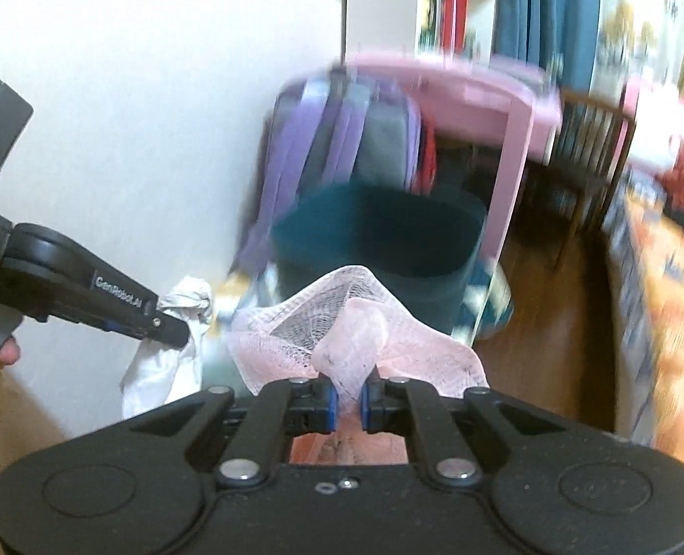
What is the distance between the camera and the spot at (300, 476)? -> 5.6 centimetres
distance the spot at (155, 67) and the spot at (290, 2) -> 35.2 centimetres
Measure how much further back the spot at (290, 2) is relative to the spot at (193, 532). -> 57.1 centimetres
